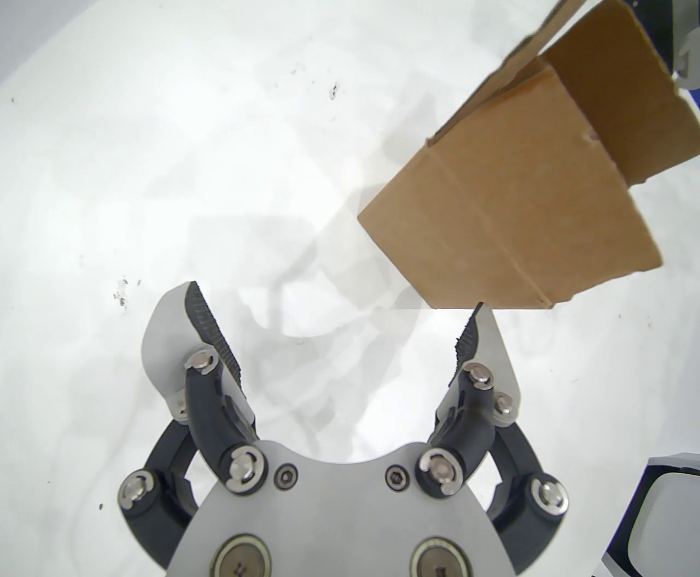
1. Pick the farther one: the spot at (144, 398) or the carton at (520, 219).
the spot at (144, 398)
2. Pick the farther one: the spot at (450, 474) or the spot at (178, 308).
the spot at (178, 308)
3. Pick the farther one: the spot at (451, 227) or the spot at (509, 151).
the spot at (451, 227)
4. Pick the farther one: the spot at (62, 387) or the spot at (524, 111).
the spot at (62, 387)
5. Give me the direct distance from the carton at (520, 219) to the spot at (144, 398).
7 in
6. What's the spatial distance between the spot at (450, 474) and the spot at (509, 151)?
3 in
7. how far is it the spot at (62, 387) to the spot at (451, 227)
8 in
